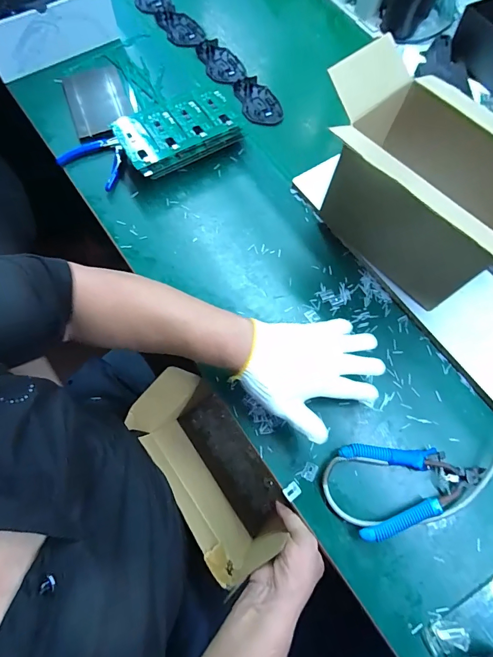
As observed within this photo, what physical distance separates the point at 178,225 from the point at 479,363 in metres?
0.490

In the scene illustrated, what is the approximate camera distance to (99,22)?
665 millimetres

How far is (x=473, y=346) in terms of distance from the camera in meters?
0.528

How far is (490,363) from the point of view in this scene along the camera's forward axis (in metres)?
0.520

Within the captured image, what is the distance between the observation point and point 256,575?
427mm

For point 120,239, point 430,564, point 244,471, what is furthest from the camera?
point 244,471

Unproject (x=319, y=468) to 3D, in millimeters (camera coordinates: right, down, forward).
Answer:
(93, 178, 468)

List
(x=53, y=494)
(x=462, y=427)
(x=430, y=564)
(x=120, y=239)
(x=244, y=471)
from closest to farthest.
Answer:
1. (x=53, y=494)
2. (x=430, y=564)
3. (x=462, y=427)
4. (x=120, y=239)
5. (x=244, y=471)

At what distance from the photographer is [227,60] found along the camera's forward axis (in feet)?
2.349

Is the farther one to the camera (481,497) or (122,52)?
(122,52)

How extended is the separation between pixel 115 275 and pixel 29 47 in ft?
1.705

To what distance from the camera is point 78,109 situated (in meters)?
0.631

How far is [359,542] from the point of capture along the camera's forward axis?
438 mm

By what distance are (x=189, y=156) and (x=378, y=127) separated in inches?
11.24

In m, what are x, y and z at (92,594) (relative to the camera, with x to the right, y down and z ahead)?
(-0.108, 0.186, 0.257)

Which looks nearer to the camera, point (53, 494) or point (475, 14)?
point (53, 494)

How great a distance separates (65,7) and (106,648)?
0.866 meters

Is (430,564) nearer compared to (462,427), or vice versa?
(430,564)

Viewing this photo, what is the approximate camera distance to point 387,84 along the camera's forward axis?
1.475 ft

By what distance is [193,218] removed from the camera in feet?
1.931

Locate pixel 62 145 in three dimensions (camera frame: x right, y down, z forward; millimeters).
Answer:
(-309, -306, 615)

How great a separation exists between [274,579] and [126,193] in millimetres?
578

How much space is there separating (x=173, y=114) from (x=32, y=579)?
0.608m
